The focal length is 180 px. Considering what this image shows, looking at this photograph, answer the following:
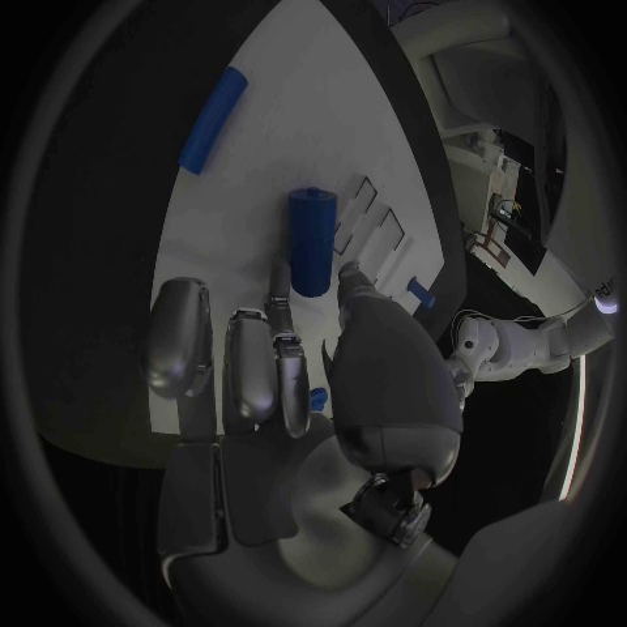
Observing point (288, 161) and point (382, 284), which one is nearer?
point (288, 161)

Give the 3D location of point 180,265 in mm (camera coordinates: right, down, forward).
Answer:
(-88, -26, 101)

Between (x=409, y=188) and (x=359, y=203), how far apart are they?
8.2 centimetres

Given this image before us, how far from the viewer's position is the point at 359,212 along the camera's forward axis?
0.440 feet

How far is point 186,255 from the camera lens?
0.329 feet

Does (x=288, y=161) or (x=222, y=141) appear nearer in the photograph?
(x=222, y=141)

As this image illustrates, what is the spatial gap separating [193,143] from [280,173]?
2.26 inches

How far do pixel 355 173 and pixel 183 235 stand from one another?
0.136 metres

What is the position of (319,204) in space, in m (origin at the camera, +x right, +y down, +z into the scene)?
(0.006, -0.051, 0.095)

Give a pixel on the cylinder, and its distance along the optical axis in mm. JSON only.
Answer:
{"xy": [312, 243], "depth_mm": 110}

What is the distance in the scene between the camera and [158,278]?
0.097 meters

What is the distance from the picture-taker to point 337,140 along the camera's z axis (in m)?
0.106

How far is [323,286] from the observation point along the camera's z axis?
13.0 centimetres

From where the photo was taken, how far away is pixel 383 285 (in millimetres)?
208

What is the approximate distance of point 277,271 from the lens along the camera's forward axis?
12.2 cm

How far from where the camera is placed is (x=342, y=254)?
147mm

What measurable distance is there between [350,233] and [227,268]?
101 millimetres
